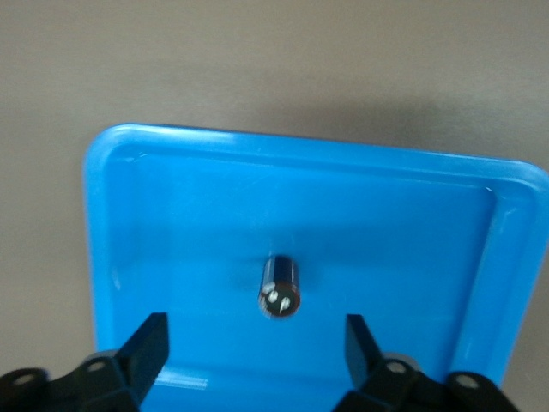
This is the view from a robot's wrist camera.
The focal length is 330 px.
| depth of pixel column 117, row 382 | 9.7 centimetres |
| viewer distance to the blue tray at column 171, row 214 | 26.9 centimetres |
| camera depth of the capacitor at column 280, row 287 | 23.6 centimetres |
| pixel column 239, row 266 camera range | 28.1 centimetres |
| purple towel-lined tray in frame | no |
